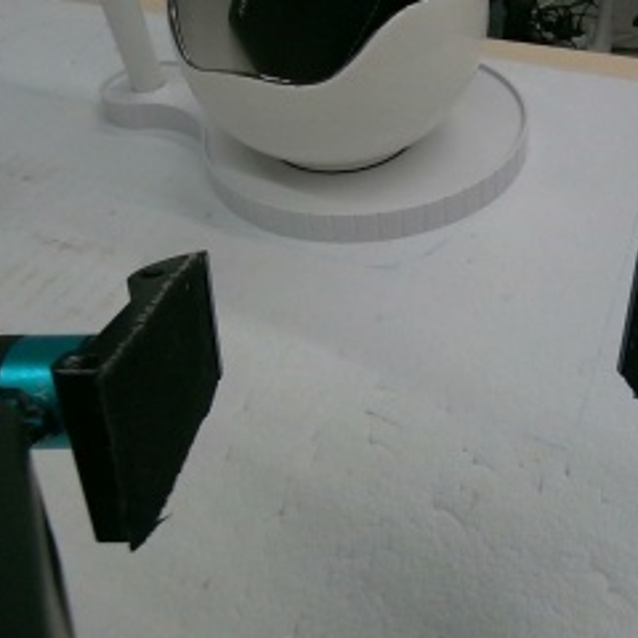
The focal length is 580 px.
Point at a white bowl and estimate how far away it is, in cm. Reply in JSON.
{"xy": [341, 123], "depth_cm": 22.1}
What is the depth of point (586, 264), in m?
0.233
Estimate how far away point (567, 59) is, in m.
0.390
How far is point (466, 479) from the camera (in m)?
0.175
